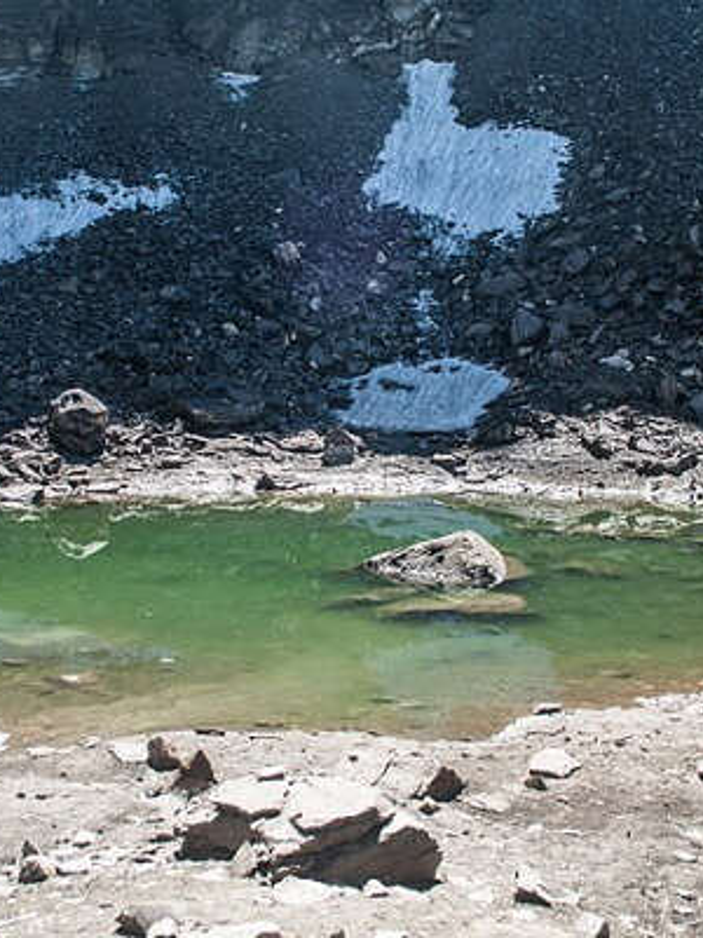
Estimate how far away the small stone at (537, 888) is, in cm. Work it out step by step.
Endpoints: (513, 899), (557, 899)
Real size ≈ 23.0 cm
Apparent size = 557 − 513 = 44 px
Focal length ≈ 1200 px
Distance from the camera = focal length × real size / apparent size = 1200 × 23.0 / 44 = 627.3 cm
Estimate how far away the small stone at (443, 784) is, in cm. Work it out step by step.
Endpoints: (450, 766), (422, 800)
Real size ≈ 29.4 cm
Apparent size = √((450 − 422)² + (800 − 766)²) = 44 px
Distance from the camera = focal length × real size / apparent size = 1200 × 29.4 / 44 = 801.8 cm
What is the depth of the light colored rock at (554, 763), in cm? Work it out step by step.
Endpoints: (527, 763), (581, 764)
Real size ≈ 38.6 cm
Apparent size = √((581 − 527)² + (764 − 763)²) = 54 px
Distance from the camera = focal length × real size / apparent size = 1200 × 38.6 / 54 = 857.8 cm
